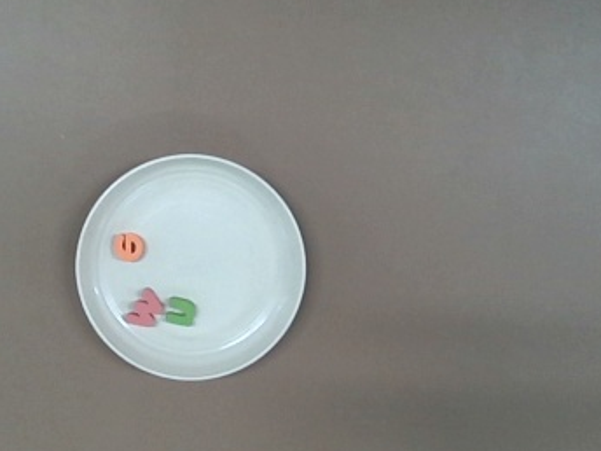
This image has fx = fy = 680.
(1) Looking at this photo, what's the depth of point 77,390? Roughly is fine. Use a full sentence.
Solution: The image puts point 77,390 at a depth of 24 inches.
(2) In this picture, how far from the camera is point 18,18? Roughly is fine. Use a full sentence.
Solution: The distance from the camera to point 18,18 is 22 inches.
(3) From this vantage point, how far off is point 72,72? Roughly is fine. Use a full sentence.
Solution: Seen from the camera, point 72,72 lies at a depth of 22 inches.
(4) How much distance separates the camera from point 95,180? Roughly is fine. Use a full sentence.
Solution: Point 95,180 has a depth from the camera of 23 inches.
